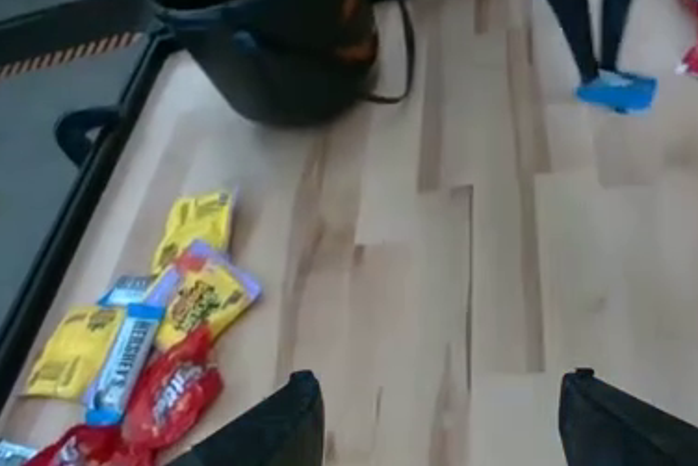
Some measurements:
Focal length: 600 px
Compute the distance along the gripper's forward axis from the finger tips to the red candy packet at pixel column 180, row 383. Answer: 25.2 cm from the fingertips.
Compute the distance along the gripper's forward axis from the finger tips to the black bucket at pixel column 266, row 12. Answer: 36.9 cm from the fingertips.
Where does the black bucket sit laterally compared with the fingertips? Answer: It's 9.9 cm left.
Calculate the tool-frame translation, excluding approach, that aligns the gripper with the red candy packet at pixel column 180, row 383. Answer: Aligning the claw with the red candy packet at pixel column 180, row 383 in the gripper's frame takes 14.8 cm left and 13.4 cm down.
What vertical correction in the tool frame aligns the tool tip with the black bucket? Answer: Looks like 9.8 cm up.
